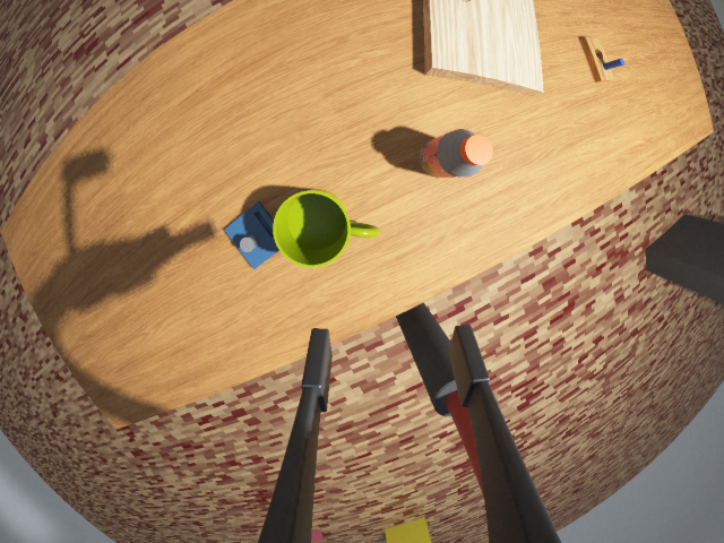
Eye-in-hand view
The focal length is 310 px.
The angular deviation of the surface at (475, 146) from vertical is 90 degrees.
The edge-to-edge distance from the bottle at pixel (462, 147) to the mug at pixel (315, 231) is 9.9 cm.
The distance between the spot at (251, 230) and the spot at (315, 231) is 8.6 cm.
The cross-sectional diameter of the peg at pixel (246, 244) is 1.9 cm.
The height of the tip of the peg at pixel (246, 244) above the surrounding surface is 2.5 cm.
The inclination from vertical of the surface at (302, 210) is 90 degrees.
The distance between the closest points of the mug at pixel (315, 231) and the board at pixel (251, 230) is 0.6 cm.
